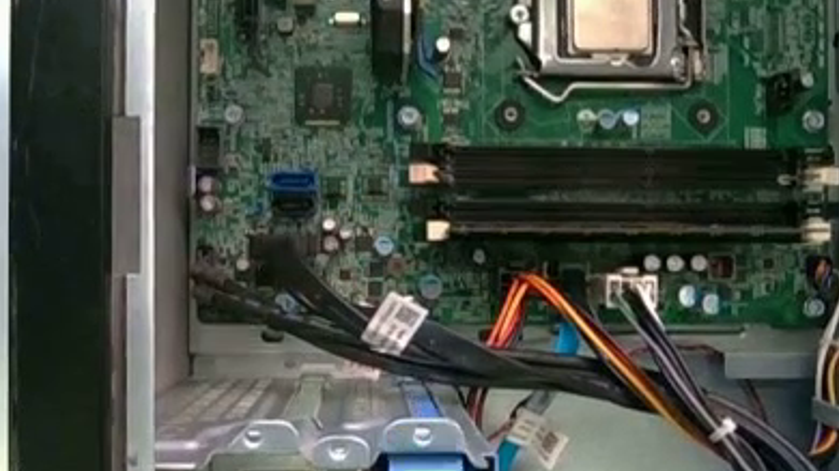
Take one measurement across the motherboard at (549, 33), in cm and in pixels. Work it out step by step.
Actual span ≈ 24.5 cm
Endpoints: (196, 33), (829, 33)
Span in pixels = 829 − 196 = 633 px
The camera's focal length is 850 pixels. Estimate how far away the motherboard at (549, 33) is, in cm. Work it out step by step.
Distance from the camera = focal length × actual span ÷ span in pixels = 850 × 24.5 ÷ 633 = 32.9 cm
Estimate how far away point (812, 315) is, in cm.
32.7
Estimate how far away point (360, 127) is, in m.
0.323
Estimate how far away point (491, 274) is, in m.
0.322
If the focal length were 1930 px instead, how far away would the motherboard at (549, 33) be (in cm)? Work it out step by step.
Distance from the camera = focal length × actual span ÷ span in pixels = 1930 × 24.5 ÷ 633 = 74.7 cm
